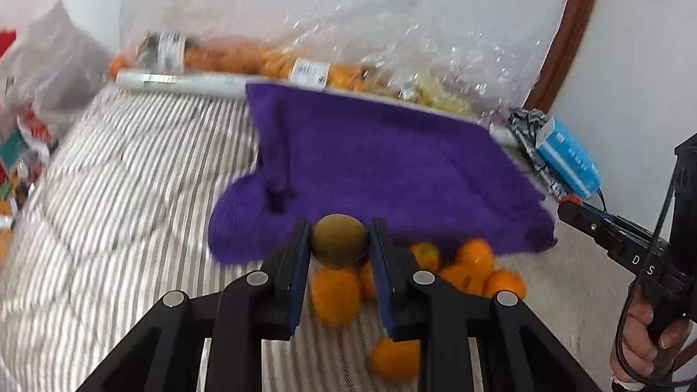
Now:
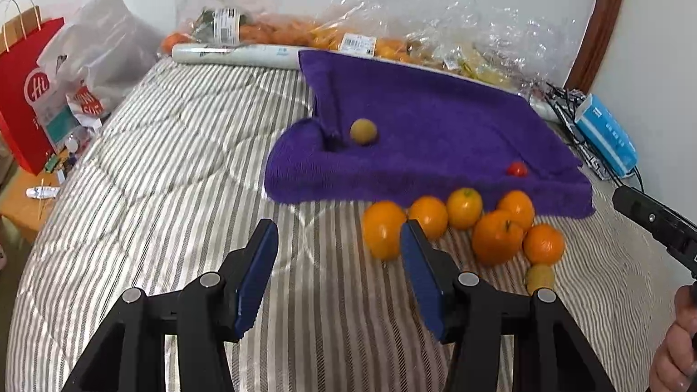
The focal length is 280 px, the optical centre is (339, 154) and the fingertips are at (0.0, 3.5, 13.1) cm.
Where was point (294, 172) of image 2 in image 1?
[239, 230]
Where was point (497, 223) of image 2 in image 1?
[456, 277]
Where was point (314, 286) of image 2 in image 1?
[267, 359]
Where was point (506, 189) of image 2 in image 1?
[464, 234]
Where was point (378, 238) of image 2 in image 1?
[329, 308]
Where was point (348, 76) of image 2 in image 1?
[298, 111]
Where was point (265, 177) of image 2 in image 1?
[209, 236]
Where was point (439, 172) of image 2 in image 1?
[393, 218]
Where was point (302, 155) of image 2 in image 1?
[247, 212]
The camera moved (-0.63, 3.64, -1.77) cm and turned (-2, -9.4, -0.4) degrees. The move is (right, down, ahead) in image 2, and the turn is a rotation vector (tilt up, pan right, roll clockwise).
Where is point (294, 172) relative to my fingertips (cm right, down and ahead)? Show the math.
Match in image 1: (239, 230)
Lens distortion: too large to triangulate
Depth ≈ 20.4 cm
Right of the camera = (x - centre x) · depth / focal length = (294 - 339) · 20.4 / 280 = -3.3 cm
Down from the camera = (y - centre y) · depth / focal length = (172 - 154) · 20.4 / 280 = 1.3 cm
From the fingertips = (right, down, depth) - fingertips = (-3.3, 1.3, 20.4) - (0.0, 3.5, 13.1) = (-3.3, -2.2, 7.3) cm
Would the fingertips close on that exact spot? no
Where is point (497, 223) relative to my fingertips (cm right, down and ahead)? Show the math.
Match in image 1: (456, 277)
Lens distortion: too large to triangulate
Depth ≈ 18.3 cm
Right of the camera ≈ 12.0 cm
Down from the camera ≈ 5.2 cm
From the fingertips = (right, down, depth) - fingertips = (12.0, 5.2, 18.3) - (0.0, 3.5, 13.1) = (12.0, 1.7, 5.2) cm
Would the fingertips close on that exact spot? no
